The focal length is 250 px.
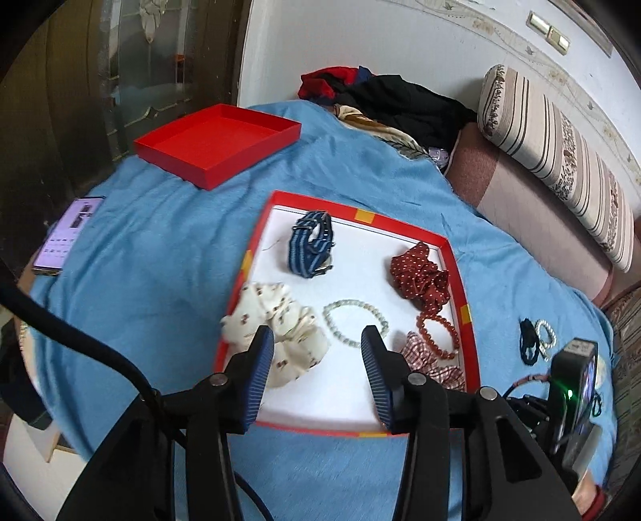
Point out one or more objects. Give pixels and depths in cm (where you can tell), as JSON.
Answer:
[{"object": "phone", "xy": [66, 237]}, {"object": "striped bolster", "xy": [561, 160]}, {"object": "red bead bracelet", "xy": [439, 331]}, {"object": "checked scrunchie", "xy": [433, 367], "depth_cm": 20.9}, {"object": "black hair tie", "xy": [529, 341]}, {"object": "pearl bracelet", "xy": [547, 333]}]

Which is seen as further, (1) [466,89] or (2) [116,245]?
(1) [466,89]

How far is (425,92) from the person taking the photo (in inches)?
21.59

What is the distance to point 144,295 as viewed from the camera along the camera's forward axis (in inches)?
8.00

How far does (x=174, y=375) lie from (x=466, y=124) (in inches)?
32.37

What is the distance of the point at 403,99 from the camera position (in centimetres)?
52.8

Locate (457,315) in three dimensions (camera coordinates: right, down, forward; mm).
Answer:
(178, 59, 276)

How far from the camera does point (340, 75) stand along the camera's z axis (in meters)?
0.601

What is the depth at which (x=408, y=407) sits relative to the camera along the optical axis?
6.4 cm

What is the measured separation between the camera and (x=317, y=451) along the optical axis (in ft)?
0.529

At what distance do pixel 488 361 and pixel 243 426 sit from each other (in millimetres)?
324

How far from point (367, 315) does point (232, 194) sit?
23.3 cm

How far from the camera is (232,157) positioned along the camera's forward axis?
30.9cm

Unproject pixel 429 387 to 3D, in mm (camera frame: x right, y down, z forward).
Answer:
(36, 39, 68)

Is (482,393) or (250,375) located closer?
(482,393)

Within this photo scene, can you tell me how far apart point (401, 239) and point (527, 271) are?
37.6 centimetres

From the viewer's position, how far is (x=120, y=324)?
179 millimetres

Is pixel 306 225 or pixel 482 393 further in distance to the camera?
pixel 306 225
